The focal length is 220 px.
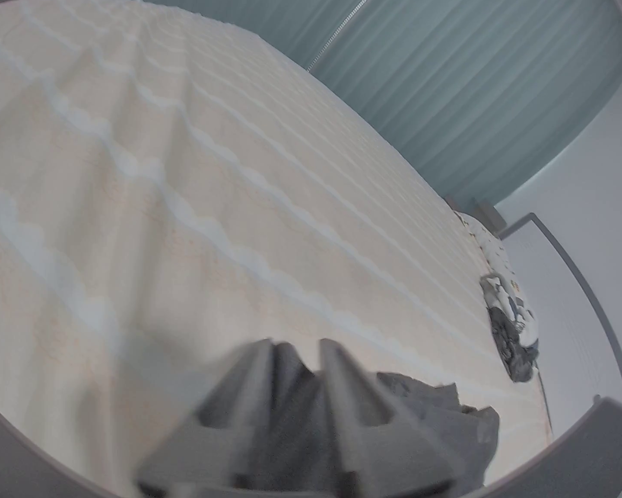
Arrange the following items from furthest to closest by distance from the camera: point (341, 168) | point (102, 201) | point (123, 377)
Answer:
point (341, 168) → point (102, 201) → point (123, 377)

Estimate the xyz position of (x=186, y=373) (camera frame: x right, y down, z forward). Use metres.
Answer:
(-0.051, 0.054, 0.080)

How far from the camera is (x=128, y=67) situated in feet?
0.423

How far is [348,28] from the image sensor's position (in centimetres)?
91.2

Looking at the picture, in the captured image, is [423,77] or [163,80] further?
[423,77]

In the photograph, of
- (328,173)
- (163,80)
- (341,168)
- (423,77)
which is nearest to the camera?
(163,80)

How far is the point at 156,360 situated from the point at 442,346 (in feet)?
0.954

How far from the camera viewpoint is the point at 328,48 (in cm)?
100.5

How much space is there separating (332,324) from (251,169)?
0.465ft

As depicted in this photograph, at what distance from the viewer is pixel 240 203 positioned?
0.153m

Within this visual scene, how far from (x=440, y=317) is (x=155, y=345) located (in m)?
0.326

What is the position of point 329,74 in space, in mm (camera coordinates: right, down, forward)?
(130, -1045, 1118)

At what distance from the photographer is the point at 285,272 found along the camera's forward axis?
5.87 inches

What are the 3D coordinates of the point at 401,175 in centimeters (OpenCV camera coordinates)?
(30.7, -24.1, 69.9)

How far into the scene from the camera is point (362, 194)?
0.324m

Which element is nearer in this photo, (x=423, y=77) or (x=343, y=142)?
(x=343, y=142)

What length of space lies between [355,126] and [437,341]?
670 mm

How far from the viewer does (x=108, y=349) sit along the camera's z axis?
0.206 feet

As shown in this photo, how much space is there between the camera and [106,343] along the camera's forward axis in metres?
0.063

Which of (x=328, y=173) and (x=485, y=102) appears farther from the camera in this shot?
(x=485, y=102)

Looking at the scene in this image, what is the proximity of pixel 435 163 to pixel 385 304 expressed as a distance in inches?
62.37

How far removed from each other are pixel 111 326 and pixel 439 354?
0.967ft

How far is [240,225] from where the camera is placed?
0.144 m
